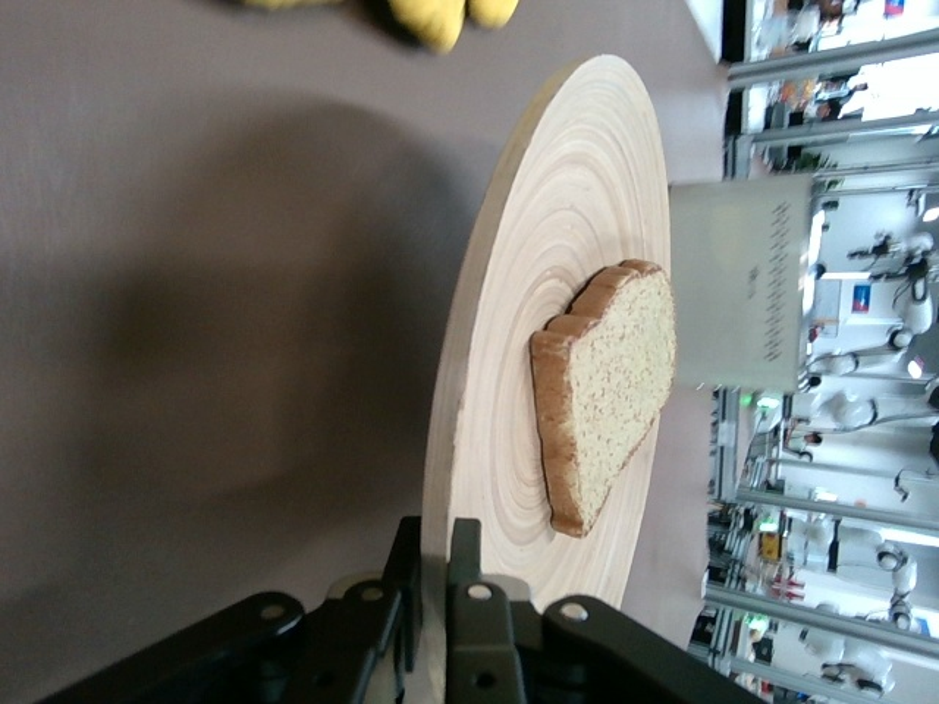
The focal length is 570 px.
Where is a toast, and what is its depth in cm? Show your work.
Pixel: (609, 387)
Edges: (598, 272), (611, 490)
Span in pixels = √((611 − 598)² + (490 − 272)²) = 218 px
Real span ≈ 11.2 cm
Depth = focal length × real span / span in pixels = 570 × 11.2 / 218 = 29.3 cm
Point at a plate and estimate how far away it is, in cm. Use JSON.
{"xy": [514, 382], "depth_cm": 22.8}
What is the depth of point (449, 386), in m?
0.141
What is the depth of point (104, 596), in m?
0.163
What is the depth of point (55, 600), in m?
0.152
